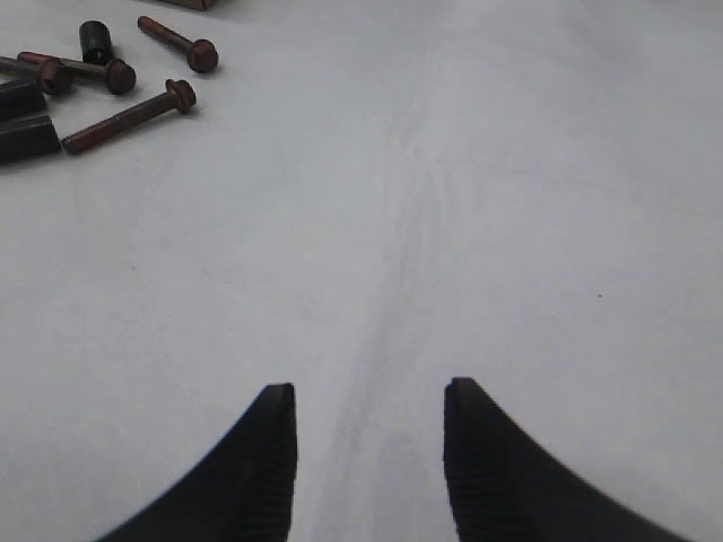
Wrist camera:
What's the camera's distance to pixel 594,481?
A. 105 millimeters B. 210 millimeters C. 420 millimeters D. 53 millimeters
B. 210 millimeters
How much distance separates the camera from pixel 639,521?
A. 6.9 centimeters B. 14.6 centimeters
A. 6.9 centimeters
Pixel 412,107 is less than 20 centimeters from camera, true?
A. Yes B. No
B. No
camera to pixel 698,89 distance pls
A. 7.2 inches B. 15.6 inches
B. 15.6 inches
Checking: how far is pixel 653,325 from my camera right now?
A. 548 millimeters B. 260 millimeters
B. 260 millimeters
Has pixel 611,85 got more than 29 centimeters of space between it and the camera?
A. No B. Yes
B. Yes
